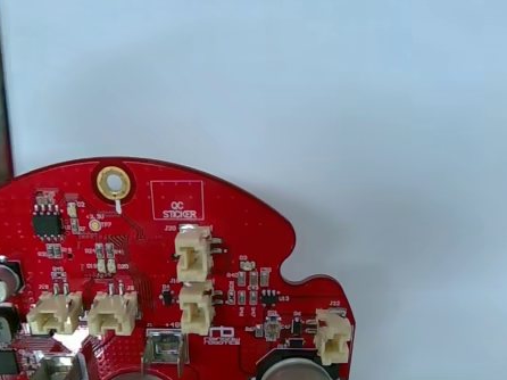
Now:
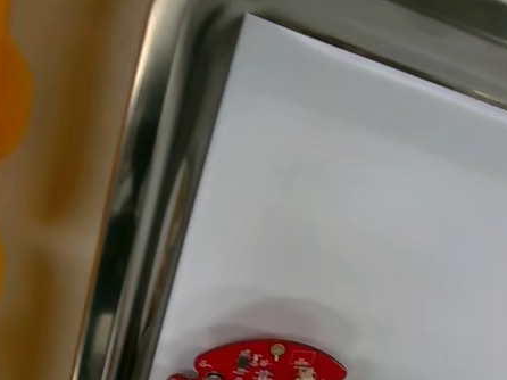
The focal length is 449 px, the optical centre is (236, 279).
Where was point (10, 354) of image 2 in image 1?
out of view
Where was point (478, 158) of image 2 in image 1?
out of view
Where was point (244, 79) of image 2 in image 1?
out of view
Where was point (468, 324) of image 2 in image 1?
out of view
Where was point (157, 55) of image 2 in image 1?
out of view
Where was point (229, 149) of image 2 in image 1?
out of view
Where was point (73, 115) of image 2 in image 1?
out of view
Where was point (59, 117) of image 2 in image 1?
out of view
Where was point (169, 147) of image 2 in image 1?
out of view
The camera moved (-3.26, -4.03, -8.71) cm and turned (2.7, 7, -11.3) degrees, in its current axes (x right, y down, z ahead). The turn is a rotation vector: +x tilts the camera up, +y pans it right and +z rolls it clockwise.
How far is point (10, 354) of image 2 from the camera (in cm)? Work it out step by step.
Match in image 1: out of view, so can't triangulate
Depth ≈ 18.7 cm
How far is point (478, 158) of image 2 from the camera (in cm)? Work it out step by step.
Match in image 1: out of view, so can't triangulate
Depth ≈ 18.4 cm
